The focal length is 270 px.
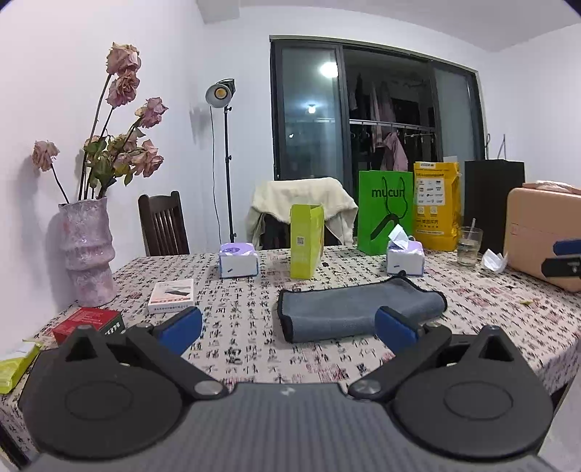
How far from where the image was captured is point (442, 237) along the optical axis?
834 millimetres

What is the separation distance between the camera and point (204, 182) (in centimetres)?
197.8

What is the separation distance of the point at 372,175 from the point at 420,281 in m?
0.367

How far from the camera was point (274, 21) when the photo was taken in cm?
188.4

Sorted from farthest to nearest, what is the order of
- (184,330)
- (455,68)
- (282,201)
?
1. (455,68)
2. (282,201)
3. (184,330)

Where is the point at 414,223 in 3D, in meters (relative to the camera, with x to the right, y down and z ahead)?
(0.447, -0.067, 0.892)

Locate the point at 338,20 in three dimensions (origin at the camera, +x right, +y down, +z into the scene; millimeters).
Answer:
(480, -2124, 1921)

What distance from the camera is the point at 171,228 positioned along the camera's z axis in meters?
1.258

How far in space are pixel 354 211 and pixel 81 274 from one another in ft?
4.996

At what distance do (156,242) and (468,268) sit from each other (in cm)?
113.1

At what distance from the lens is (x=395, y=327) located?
4.51 inches

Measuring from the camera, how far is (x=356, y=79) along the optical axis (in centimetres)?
315.2

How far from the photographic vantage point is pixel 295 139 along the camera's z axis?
7.442ft

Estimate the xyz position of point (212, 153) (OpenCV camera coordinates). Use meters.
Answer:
(-0.583, -0.681, 1.958)

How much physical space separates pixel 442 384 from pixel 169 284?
24.52 inches

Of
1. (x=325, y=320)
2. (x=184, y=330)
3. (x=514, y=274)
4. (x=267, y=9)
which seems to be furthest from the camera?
(x=267, y=9)

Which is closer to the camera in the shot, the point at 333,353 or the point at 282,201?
the point at 333,353

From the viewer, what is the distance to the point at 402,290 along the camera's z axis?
0.536m

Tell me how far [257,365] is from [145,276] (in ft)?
1.751

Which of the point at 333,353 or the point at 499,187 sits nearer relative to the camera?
the point at 333,353

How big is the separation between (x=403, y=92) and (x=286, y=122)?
217.0 cm

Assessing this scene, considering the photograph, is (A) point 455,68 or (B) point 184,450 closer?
(B) point 184,450

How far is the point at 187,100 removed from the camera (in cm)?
158.8
